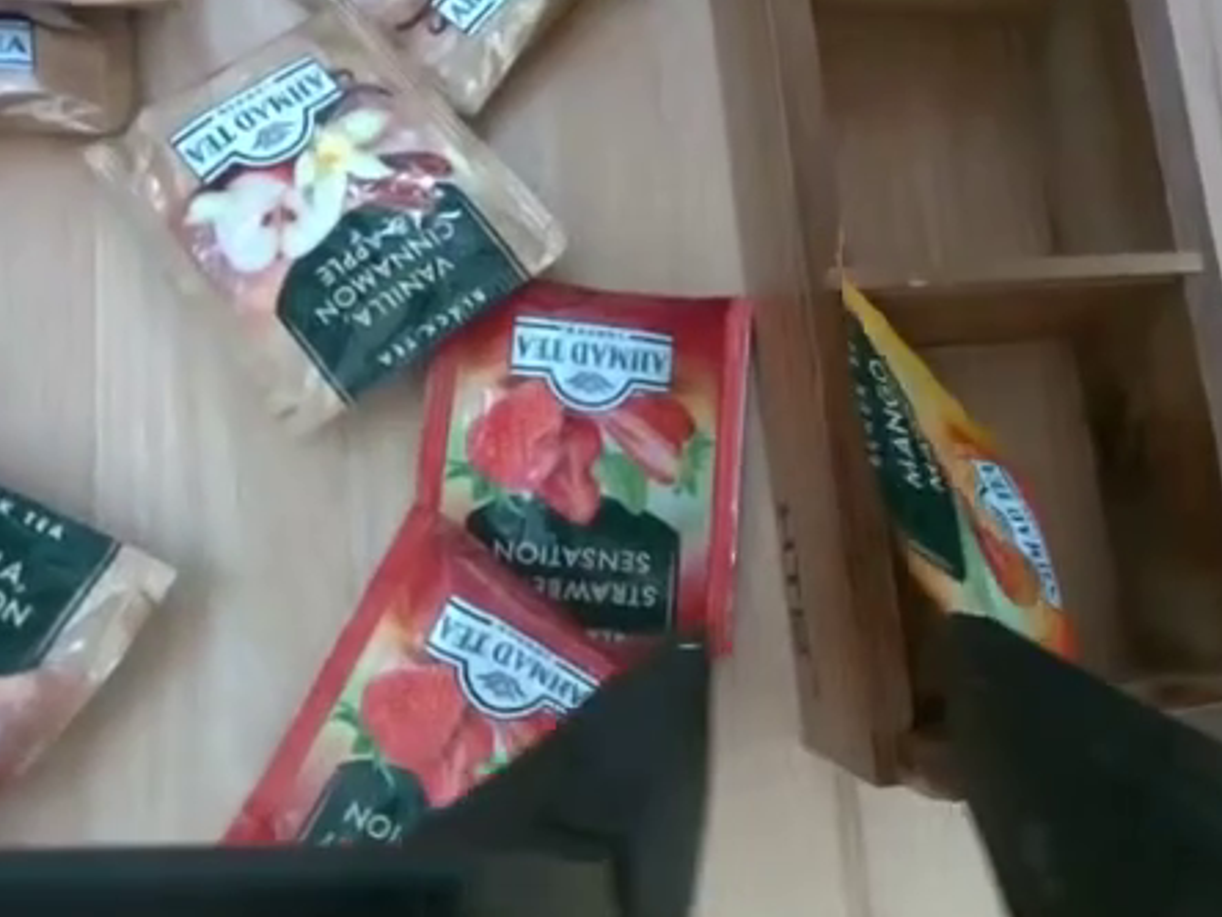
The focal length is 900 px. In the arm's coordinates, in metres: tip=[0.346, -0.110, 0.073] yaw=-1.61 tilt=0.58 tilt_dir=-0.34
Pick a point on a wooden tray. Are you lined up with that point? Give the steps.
Wooden tray: pixel (956, 108)
Going straight down, the gripper lands at: (724, 655)
Offset right in the image ≈ 0.054 m
Offset up in the image ≈ 0.125 m
Image right, in the arm's axes = (cos(yaw), sin(yaw)) = (cos(-1.61), sin(-1.61)) = (-0.039, -0.999)
Image up, in the arm's axes = (-sin(yaw), cos(yaw)) = (0.999, -0.039)
Move = offset right × image right + offset up × image up = 0.054 × (-0.039, -0.999) + 0.125 × (0.999, -0.039) = (0.123, -0.059) m
Target = tip + move = (0.346, -0.110) + (0.123, -0.059) = (0.469, -0.169) m
Length of the move = √(0.123² + (-0.059)²) = 0.136 m
Lined up (within 0.02 m)? 0.136 ≥ 0.02, so no
